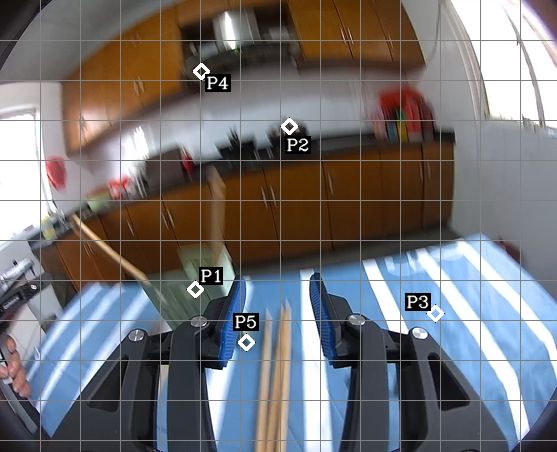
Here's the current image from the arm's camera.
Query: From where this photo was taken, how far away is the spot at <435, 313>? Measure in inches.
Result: Somewhere near 10 inches.
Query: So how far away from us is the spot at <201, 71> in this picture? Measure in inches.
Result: The camera is 51 inches from the spot at <201, 71>.
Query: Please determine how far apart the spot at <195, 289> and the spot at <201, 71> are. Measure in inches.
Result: Looks like 68 inches.
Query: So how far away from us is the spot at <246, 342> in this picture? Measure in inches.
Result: Approximately 12 inches.
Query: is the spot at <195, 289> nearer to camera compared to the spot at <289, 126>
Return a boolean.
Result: True
